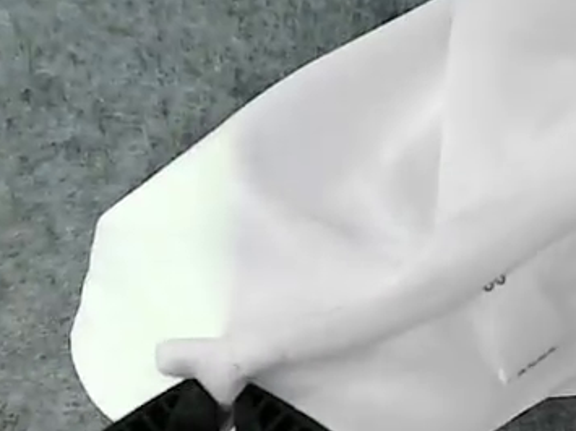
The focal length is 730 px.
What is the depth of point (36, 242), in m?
0.17
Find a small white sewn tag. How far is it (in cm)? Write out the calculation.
Pixel: (521, 329)
Edge pixels: (482, 347), (547, 300)
Size in pixels = sqrt((547 - 482)**2 + (347 - 300)**2) = 80 px
True size ~ 1.6 cm
Depth = focal length * true size / size in pixels = 730 * 1.6 / 80 = 14.6 cm
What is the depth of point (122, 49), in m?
0.16
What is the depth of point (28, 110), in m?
0.17
